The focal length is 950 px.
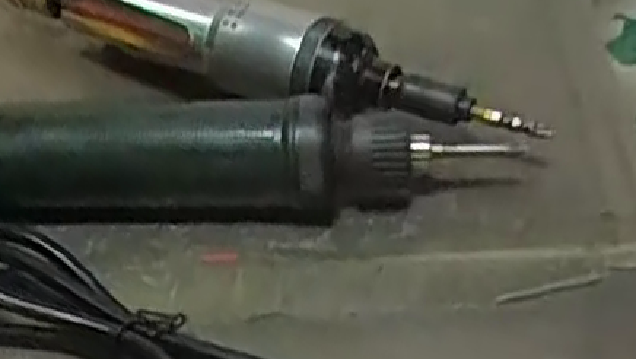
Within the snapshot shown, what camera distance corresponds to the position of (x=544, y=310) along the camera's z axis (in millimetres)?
322

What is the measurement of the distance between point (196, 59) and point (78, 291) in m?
0.129

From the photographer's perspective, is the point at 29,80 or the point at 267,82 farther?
the point at 29,80

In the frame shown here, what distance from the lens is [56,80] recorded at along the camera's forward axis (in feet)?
1.493

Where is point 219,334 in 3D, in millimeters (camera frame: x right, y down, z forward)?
(-33, 53, 319)

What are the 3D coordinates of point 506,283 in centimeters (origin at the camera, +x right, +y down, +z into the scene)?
(6.5, 3.6, 32.8)

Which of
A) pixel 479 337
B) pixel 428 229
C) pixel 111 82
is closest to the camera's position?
pixel 479 337

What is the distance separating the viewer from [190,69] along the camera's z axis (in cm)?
41.0

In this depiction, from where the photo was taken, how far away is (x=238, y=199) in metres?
0.353

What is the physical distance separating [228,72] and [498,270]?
14.5 cm

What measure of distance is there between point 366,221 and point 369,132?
35 mm

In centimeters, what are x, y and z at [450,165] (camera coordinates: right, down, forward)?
(4.9, -0.5, 35.7)

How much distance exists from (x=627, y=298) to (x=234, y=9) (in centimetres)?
18.9

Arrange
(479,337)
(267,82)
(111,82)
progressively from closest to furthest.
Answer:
(479,337)
(267,82)
(111,82)

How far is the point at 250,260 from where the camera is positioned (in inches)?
13.60

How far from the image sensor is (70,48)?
44.7 cm

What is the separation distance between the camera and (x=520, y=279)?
0.329 metres

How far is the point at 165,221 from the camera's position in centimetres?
36.1

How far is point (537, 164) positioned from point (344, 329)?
0.107 meters

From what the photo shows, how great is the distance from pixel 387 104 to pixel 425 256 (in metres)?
0.067

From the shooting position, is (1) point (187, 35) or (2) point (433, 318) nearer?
(2) point (433, 318)

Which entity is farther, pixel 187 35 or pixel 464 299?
pixel 187 35

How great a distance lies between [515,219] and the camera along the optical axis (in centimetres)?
34.9
